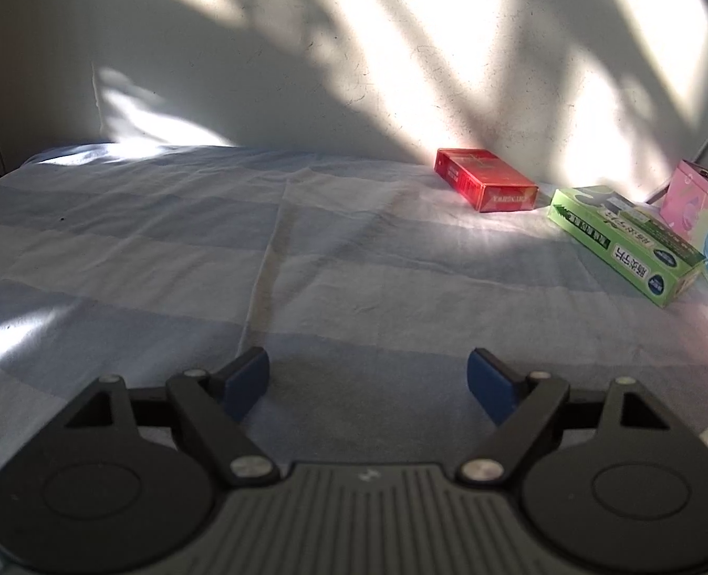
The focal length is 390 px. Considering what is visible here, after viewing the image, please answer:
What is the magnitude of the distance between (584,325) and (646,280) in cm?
7.7

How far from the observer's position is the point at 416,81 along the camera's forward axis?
0.316 metres

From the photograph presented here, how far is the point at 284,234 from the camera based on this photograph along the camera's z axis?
241 mm

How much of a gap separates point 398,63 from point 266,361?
28.8cm

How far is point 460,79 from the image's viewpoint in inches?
12.18

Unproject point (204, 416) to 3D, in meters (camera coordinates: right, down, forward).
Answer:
(-0.033, 0.029, 0.080)

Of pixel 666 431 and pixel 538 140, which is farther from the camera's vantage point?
pixel 538 140

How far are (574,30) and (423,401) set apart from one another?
1.129 ft

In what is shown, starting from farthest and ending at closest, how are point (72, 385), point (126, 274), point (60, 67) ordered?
point (60, 67) → point (126, 274) → point (72, 385)

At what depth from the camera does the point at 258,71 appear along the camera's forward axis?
1.046 feet

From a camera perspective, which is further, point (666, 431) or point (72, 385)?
point (72, 385)

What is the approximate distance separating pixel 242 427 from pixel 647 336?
223 millimetres

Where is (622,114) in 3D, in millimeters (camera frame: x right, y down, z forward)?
(275, -173, 302)

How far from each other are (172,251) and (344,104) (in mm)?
214

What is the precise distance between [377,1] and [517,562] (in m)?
0.362

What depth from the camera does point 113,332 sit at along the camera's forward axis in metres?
0.167

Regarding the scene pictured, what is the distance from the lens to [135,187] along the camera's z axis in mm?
285

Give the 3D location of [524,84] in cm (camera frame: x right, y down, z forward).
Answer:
(15.8, -18.7, 30.3)

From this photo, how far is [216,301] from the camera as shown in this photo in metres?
0.190

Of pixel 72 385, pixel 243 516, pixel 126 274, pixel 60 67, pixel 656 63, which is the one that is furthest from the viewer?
pixel 60 67

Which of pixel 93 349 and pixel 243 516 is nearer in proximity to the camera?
pixel 243 516

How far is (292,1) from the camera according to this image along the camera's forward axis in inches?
10.75

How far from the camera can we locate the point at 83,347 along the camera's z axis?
15.7 centimetres
